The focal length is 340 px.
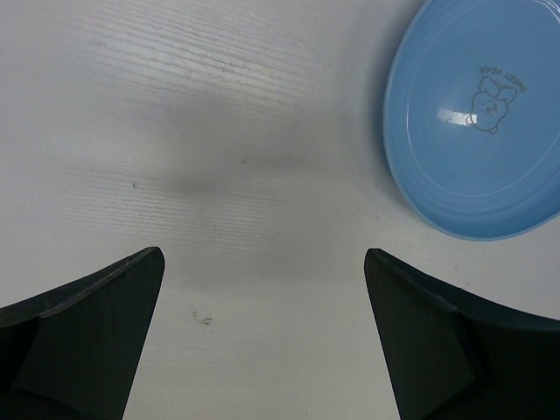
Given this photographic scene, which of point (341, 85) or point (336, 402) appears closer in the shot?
point (341, 85)

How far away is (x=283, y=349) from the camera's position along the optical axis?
291 millimetres

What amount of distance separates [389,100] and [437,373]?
19.0cm

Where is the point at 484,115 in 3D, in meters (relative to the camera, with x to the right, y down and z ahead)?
(0.156, -0.075, 0.253)

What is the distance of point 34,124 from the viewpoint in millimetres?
204

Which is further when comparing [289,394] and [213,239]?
[289,394]

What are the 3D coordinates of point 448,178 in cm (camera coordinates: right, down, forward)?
(13.4, -2.9, 26.5)

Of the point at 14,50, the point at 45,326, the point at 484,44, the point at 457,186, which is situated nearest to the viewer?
the point at 45,326

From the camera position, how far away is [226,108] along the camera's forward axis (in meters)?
0.22

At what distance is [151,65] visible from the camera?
20.5cm

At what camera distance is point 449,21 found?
22.6 cm

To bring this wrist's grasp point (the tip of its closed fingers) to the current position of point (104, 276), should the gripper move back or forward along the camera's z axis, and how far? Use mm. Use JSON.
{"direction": "back", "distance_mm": 43}

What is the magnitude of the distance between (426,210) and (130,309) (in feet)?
0.73

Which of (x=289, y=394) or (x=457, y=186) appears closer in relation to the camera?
(x=457, y=186)

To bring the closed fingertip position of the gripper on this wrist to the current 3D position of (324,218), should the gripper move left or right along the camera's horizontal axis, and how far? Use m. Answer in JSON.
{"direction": "right", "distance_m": 0.041}

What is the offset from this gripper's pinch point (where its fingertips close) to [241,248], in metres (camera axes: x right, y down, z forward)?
(-0.021, 0.008, 0.104)

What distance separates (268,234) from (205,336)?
10.0 centimetres

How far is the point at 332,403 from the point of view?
323mm

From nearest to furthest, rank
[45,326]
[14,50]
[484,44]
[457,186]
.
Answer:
[45,326], [14,50], [484,44], [457,186]

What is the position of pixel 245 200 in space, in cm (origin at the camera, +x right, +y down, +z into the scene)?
(-2.2, -1.0, 24.2)

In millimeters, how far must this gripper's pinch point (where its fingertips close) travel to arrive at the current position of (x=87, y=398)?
81

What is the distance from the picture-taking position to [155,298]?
143 mm

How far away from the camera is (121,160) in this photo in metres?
0.22

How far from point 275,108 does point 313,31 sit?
5.3 cm

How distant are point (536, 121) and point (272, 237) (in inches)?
8.83

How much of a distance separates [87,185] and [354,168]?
182 mm

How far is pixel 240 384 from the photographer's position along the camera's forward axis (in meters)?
0.29
